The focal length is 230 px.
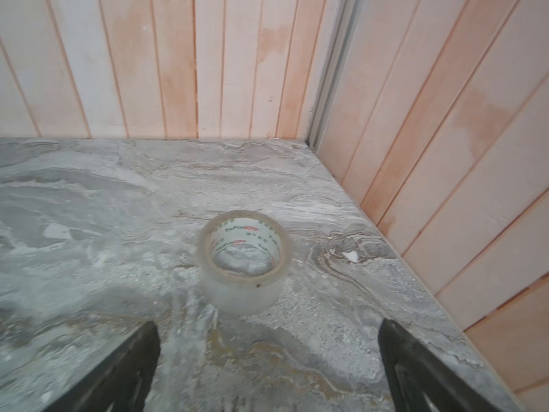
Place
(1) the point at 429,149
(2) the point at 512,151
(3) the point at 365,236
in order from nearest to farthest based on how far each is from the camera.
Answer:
1. (2) the point at 512,151
2. (1) the point at 429,149
3. (3) the point at 365,236

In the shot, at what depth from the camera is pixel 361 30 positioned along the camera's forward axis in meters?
0.407

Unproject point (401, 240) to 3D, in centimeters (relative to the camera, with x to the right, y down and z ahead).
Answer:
(20.2, 5.0, 36.8)

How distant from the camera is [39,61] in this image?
35.2 centimetres

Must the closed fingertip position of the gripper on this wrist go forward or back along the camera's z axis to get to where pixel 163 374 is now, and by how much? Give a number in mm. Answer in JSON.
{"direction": "forward", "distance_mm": 96}

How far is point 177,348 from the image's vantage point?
0.677 feet

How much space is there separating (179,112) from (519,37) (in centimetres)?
47.9

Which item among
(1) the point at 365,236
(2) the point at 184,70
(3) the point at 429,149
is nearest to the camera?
(3) the point at 429,149

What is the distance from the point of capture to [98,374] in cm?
6.9

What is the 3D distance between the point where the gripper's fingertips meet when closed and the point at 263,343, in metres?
0.146

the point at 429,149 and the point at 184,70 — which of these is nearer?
the point at 429,149

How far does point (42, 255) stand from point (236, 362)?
0.767ft

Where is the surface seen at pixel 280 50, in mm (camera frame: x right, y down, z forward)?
(12, -278, 438)

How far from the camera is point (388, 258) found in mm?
334

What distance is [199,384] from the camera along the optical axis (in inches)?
7.50

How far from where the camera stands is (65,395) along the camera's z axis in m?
0.064

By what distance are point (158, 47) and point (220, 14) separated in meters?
0.117

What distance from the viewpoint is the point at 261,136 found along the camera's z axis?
52.2 cm

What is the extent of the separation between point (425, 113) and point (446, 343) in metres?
0.267

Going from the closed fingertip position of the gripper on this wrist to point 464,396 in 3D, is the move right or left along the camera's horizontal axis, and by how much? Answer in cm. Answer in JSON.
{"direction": "right", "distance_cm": 4.6}

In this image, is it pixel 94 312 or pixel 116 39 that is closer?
pixel 94 312

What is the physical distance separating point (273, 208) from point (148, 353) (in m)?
0.288

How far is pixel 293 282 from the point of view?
0.275 metres

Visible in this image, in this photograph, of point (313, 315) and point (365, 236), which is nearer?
point (313, 315)

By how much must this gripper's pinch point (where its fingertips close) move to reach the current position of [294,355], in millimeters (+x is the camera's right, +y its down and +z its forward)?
(20, 82, 123)

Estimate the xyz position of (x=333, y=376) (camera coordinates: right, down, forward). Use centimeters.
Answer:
(5.4, 14.5, 21.2)

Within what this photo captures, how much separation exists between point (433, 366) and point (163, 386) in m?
0.202
